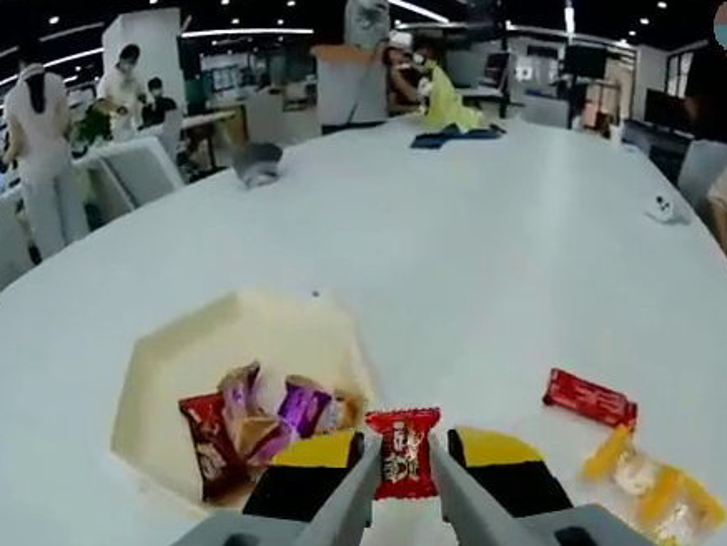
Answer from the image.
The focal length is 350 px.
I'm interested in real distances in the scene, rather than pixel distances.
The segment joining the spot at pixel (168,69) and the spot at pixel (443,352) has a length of 5.611 m.
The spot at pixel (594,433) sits 0.202 m from the camera.
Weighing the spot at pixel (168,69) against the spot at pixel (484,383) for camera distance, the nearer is the spot at pixel (484,383).
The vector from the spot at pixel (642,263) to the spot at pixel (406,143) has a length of 0.774 m.
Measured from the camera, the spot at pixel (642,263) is 0.390 m away.
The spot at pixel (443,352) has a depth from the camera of 0.297 m.
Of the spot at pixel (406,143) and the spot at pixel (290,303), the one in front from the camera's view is the spot at pixel (290,303).
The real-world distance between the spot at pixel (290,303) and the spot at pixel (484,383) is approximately 0.181 m.
